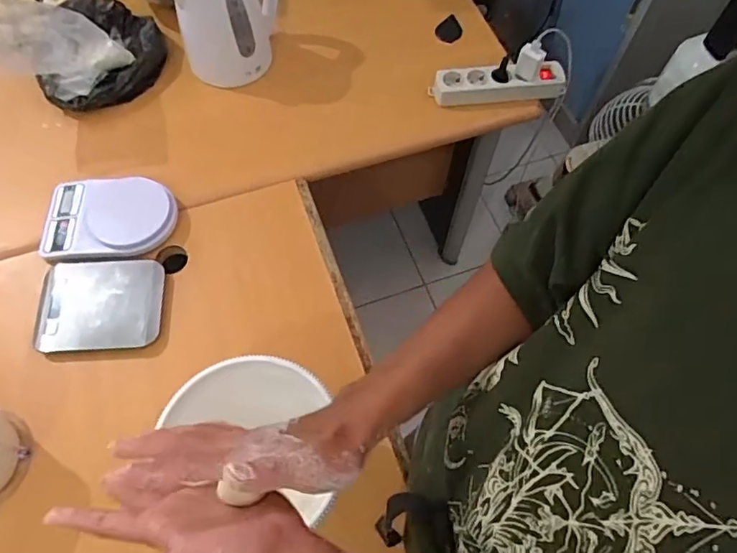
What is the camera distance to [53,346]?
765 mm

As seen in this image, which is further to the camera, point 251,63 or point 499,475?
point 251,63

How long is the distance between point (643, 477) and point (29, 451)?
74.6 centimetres

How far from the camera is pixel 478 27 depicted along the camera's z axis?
1089mm

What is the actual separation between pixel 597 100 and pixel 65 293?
5.426 feet

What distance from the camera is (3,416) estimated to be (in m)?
0.728

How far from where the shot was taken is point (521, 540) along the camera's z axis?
0.368 meters

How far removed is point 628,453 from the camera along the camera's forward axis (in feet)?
0.933

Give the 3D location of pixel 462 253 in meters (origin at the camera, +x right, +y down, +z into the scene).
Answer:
(0.287, -0.071, 1.669)

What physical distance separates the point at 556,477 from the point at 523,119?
2.637 feet

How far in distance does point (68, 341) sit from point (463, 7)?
944 millimetres

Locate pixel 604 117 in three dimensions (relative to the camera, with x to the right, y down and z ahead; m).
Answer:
(0.580, -0.391, 1.351)

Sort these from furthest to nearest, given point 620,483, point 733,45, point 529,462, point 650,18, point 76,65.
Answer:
point 650,18 → point 733,45 → point 76,65 → point 529,462 → point 620,483

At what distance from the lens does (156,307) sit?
31.15 inches

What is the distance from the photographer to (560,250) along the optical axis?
1.192 ft

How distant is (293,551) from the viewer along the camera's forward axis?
14.10 inches

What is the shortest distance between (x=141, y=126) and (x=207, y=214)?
0.239 metres

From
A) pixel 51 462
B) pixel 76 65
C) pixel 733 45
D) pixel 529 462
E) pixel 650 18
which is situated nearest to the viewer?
pixel 529 462

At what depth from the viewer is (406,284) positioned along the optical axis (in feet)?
5.369

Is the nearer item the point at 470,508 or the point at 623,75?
the point at 470,508

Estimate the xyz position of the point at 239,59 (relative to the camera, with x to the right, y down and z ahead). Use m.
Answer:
(-0.228, -0.383, 0.971)

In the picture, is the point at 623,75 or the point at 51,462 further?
the point at 623,75

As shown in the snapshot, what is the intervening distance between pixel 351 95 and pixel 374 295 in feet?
2.327
